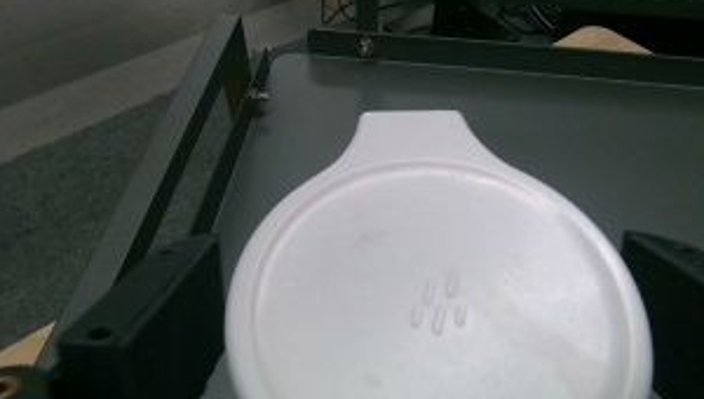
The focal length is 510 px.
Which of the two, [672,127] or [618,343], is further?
[672,127]

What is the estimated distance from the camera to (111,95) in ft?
5.374

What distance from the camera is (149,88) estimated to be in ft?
5.435

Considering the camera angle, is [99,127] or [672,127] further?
[99,127]

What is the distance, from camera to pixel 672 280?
83 millimetres

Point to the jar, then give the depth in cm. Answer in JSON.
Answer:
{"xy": [437, 320], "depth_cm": 7.6}

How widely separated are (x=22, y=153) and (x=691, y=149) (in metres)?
1.650

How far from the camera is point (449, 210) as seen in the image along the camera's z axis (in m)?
0.087

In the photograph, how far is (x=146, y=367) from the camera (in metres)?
0.069

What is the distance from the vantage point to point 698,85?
277mm

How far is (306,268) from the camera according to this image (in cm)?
8.1

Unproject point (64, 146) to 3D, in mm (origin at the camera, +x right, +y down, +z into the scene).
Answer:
(-824, -150, 1489)

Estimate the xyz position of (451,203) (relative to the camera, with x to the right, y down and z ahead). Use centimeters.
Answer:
(1.7, 0.1, 8.8)

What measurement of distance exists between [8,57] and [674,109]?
81.32 inches

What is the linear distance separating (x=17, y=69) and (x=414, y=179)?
80.18 inches

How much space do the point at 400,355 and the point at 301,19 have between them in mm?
1936

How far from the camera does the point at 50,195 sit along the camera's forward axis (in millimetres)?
1365

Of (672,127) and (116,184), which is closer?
(672,127)
